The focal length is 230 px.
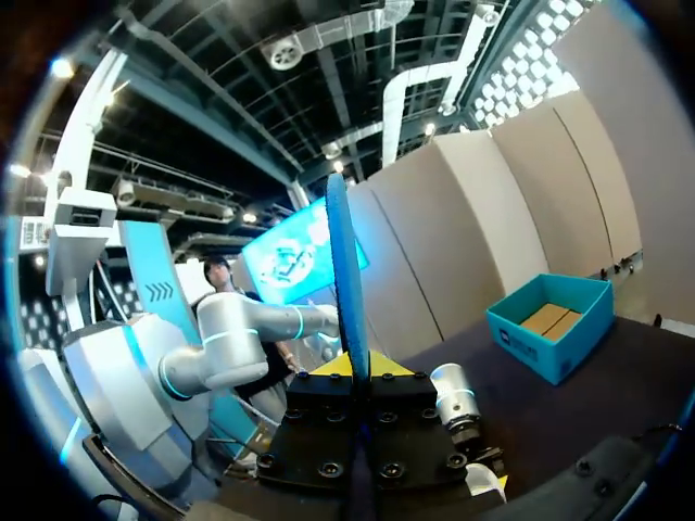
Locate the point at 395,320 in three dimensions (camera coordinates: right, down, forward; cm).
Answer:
(31.0, 50.2, 208.6)

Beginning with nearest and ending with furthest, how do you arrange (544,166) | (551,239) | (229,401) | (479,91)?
(544,166), (551,239), (229,401), (479,91)

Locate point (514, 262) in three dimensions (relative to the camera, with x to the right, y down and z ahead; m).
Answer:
(1.277, -0.042, 1.626)

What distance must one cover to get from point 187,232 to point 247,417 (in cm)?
545.4

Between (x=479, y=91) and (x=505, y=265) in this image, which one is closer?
(x=505, y=265)

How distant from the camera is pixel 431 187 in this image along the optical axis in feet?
5.515

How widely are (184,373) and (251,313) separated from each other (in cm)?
20.3

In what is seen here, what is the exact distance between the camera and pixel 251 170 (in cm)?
553.0

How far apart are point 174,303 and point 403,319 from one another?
2.392 metres

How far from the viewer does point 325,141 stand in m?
5.801

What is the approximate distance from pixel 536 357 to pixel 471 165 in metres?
1.620

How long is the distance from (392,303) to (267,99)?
17.133 feet

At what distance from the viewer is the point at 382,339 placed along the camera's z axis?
7.007 feet

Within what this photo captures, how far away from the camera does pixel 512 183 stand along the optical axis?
1.690 meters

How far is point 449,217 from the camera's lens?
1683mm

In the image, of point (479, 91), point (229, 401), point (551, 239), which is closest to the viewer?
point (551, 239)

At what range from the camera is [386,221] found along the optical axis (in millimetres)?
1970

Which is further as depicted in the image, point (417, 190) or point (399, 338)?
point (399, 338)

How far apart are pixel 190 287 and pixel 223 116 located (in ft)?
13.012

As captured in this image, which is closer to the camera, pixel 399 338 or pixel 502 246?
pixel 502 246

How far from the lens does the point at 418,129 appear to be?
5863mm

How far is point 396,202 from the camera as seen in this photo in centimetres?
187.4

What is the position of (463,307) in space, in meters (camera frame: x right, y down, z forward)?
(0.872, 0.353, 1.830)
